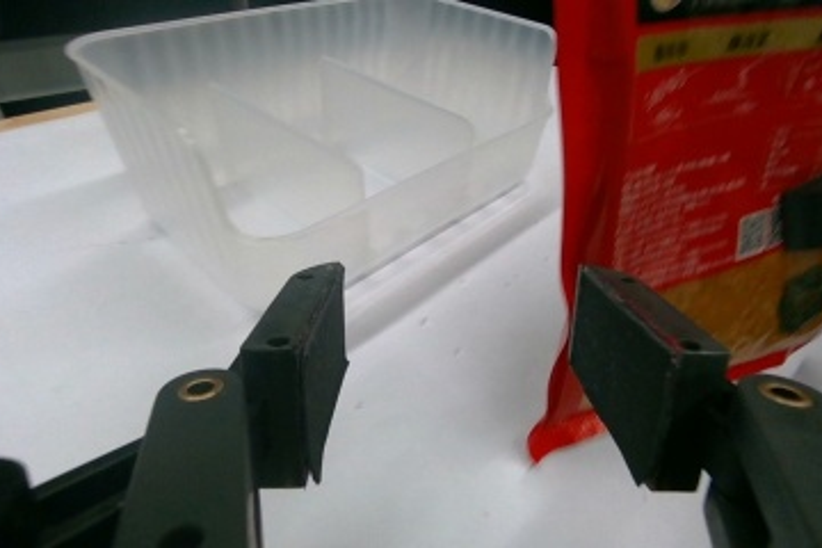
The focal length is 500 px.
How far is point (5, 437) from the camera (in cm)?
17.7
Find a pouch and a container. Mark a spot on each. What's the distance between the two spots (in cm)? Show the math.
Pouch: at (715, 172), depth ≈ 14.2 cm
Container: at (316, 147), depth ≈ 22.6 cm
Offset in the image plane ≈ 13.4 cm
Depth offset = 22.6 − 14.2 = 8.4 cm
Distance = √(offset in the image plane² + depth offset²) = √(13.4² + 8.4²) = 15.8 cm
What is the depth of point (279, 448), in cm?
7.3
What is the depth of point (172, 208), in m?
0.228
